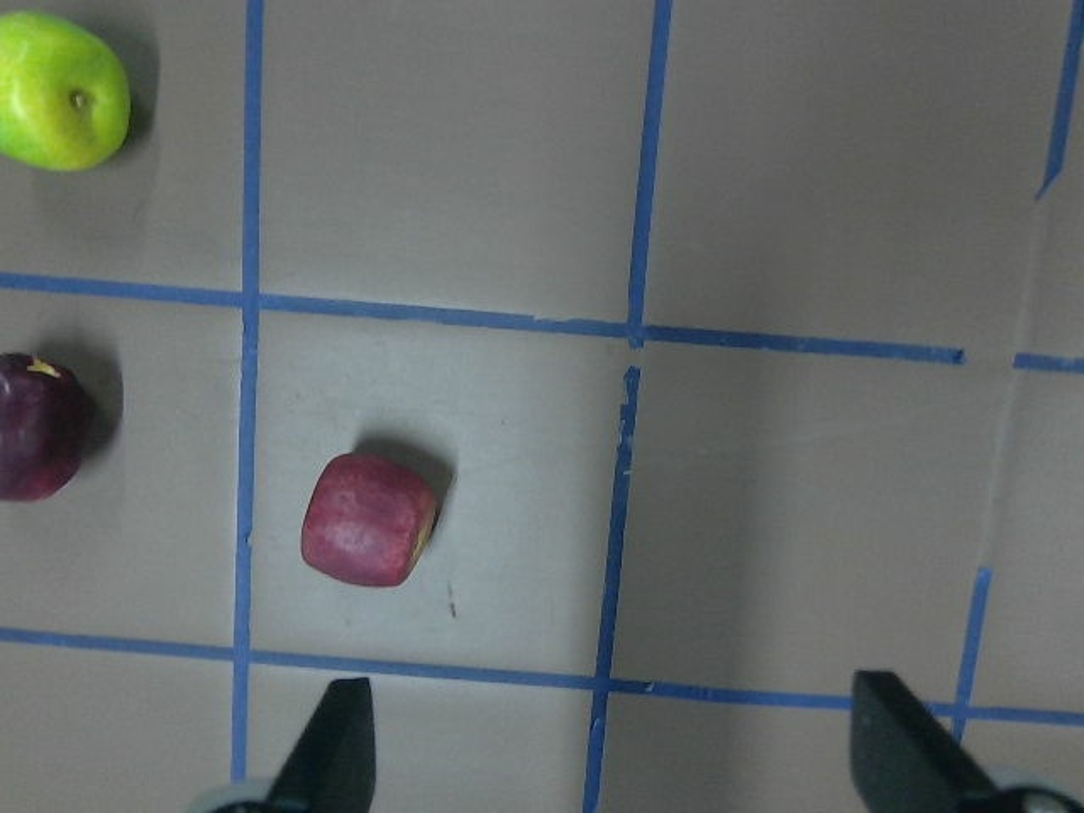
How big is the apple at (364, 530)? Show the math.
True size ≈ 7.2 cm
Opposite edges: (347, 581), (390, 461)
Size in the image = sqrt((390 - 347)^2 + (581 - 461)^2) = 127 px
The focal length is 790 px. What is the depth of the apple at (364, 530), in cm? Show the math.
Distance = focal length * true size / size in the image = 790 * 7.2 / 127 = 44.8 cm
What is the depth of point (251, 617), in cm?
53.3
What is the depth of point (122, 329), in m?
0.49
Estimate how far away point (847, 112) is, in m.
0.45
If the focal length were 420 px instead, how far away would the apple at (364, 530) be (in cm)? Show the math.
Distance = focal length * true size / size in the image = 420 * 7.2 / 127 = 23.8 cm
